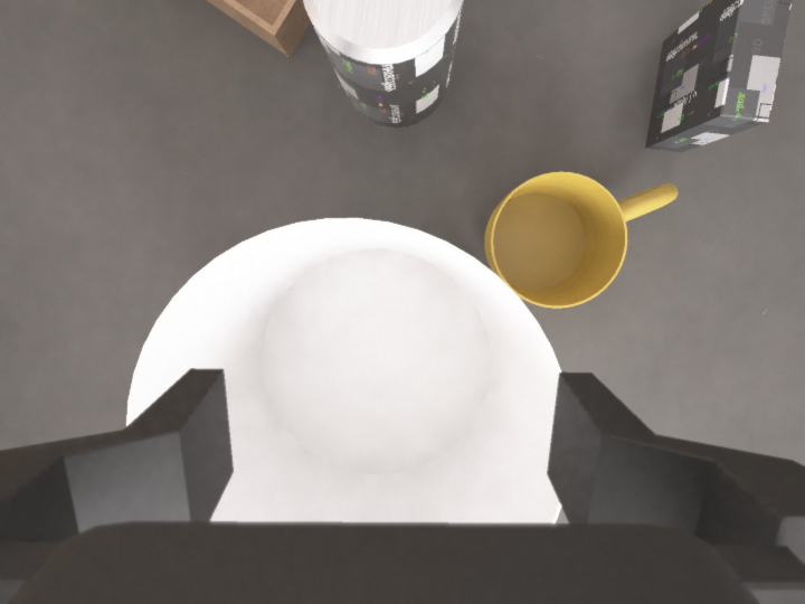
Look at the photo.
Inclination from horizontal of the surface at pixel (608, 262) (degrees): 89
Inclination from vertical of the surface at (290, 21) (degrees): 1
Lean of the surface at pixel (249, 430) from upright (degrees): 6
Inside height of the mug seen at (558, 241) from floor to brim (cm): 5.5
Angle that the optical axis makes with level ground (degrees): 84
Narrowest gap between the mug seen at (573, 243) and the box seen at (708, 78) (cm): 2.5
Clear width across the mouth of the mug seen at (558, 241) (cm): 6.9
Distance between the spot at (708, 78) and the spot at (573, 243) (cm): 11.0
